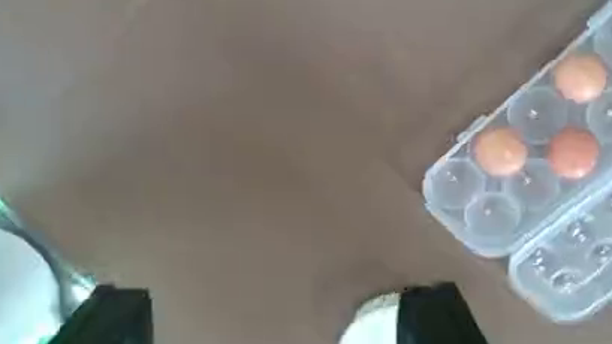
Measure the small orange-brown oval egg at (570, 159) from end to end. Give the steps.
Physical span ≈ 4.4 cm
Opposite edges: (566, 178), (579, 129)
Span in the image = sqrt((579 - 566)^2 + (178 - 129)^2) = 51 px
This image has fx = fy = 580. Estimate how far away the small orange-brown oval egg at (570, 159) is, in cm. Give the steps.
Depth = focal length * physical span / span in the image = 580 * 4.4 / 51 = 50.0 cm
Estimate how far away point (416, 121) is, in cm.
55.2
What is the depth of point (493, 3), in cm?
51.3
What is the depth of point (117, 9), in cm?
56.0
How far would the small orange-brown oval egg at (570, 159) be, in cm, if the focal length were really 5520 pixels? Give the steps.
Depth = focal length * physical span / span in the image = 5520 * 4.4 / 51 = 476.2 cm
